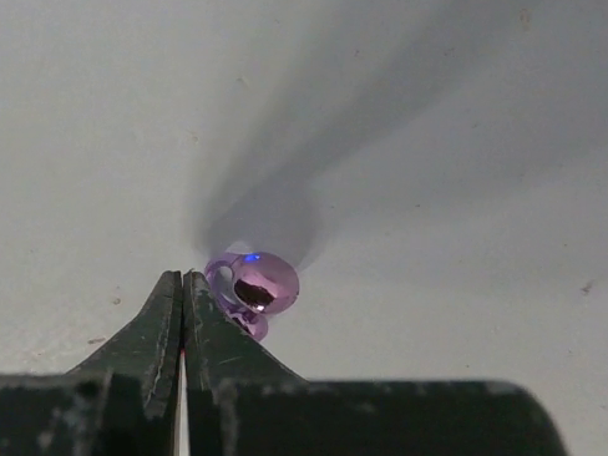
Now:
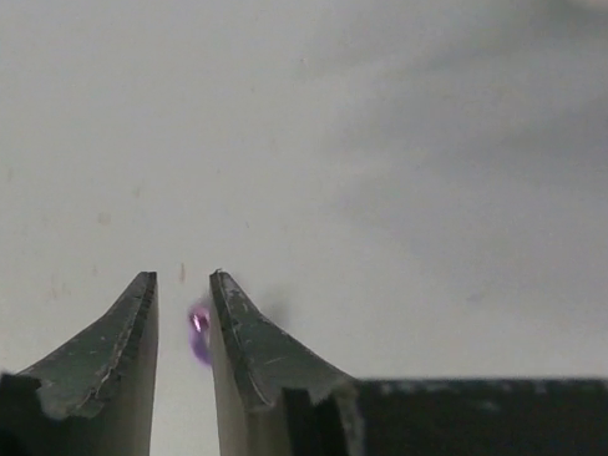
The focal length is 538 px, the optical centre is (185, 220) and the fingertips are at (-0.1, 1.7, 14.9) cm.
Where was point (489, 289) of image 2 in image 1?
[604, 275]
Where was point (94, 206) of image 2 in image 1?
[96, 292]
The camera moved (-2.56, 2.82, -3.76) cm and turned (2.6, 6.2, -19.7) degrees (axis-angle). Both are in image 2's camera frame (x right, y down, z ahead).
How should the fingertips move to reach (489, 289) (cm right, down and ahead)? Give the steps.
In image 1: (604, 275)
Lens distortion: small
Corrected for the turn = (604, 275) rotated by (-2.6, -6.2, 19.7) degrees = (479, 415)
Parallax in y = 415 - 289 = 126 px
Pixels from centre = 415 - 220 = 195 px
Depth = (focal length * move down - pixels from centre * move ahead) / parallax = (538 * 2.82 - 195 * (-3.76)) / 126 = (1517.16 - (-733.2)) / 126 = 2250.36 / 126 = 17.9 cm
Right of the camera = (x - centre x) * depth / focal length = (489 - 185) * 17.9 / 538 = 10.1 cm
Down from the camera = (y - centre y) * depth / focal length = (289 - 220) * 17.9 / 538 = 2.3 cm
Offset = (right, down, depth) - fingertips = (10.1, 2.3, 17.9) - (-0.1, 1.7, 14.9) = (10.2, 0.6, 3.0) cm
Would the fingertips close on that exact spot? no
